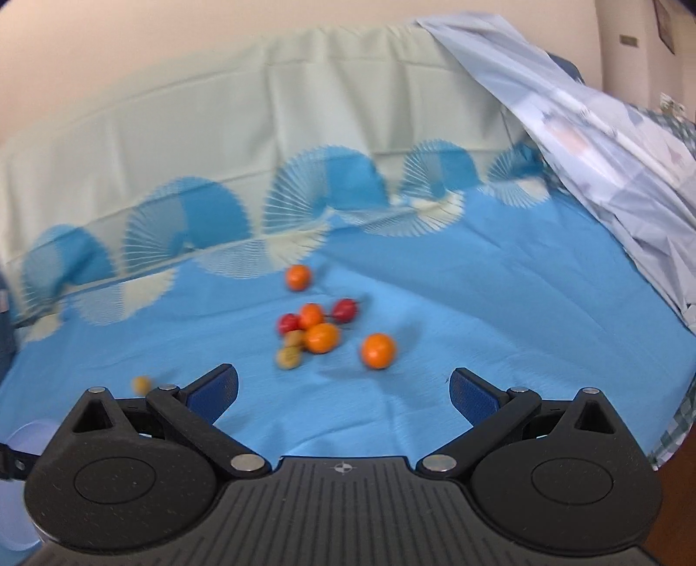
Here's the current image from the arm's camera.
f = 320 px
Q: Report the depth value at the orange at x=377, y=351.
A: about 33 cm
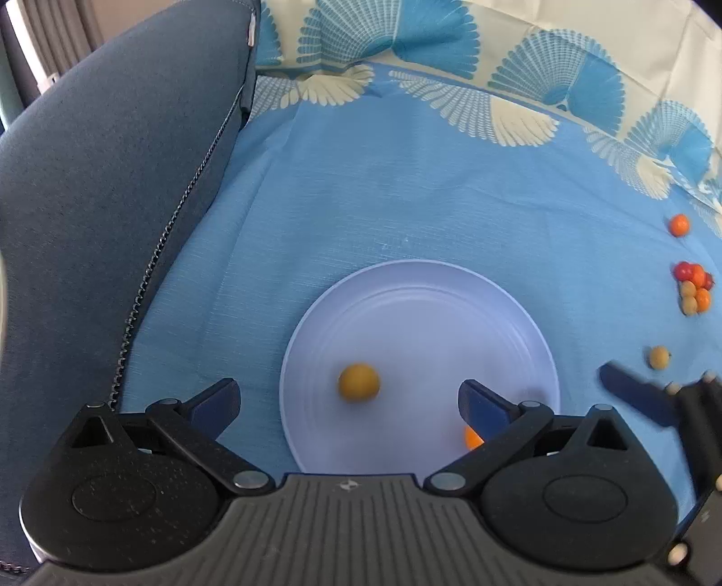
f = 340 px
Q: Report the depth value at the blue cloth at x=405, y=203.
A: about 31 cm
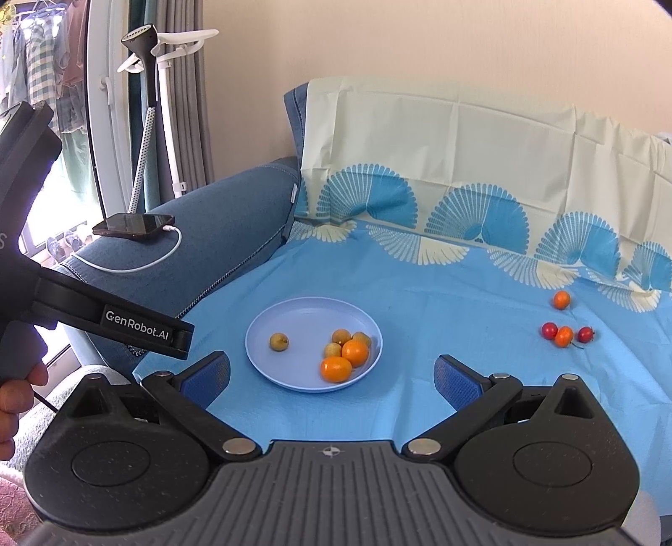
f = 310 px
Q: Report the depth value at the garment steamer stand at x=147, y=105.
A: about 72 cm
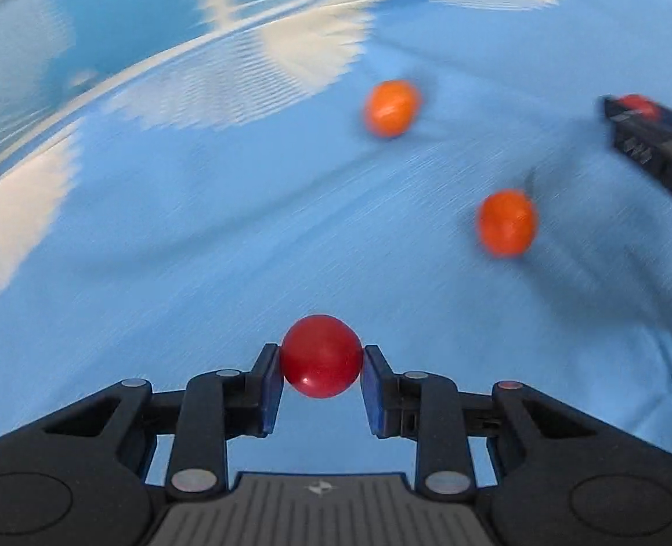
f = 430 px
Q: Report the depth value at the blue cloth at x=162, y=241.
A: about 26 cm
